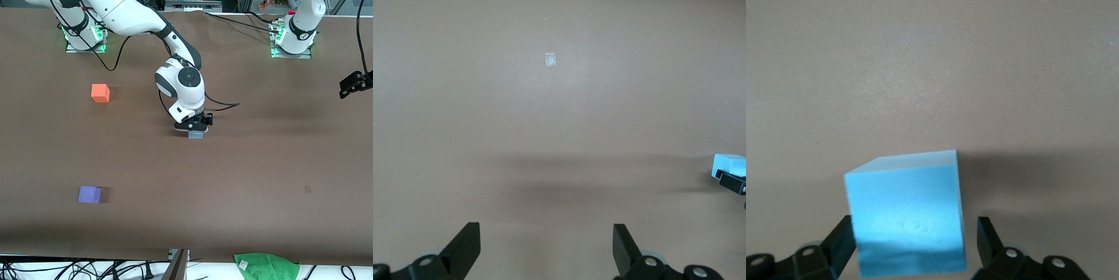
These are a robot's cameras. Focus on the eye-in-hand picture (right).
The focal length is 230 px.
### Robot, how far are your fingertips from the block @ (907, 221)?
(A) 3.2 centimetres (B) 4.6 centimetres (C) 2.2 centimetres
B

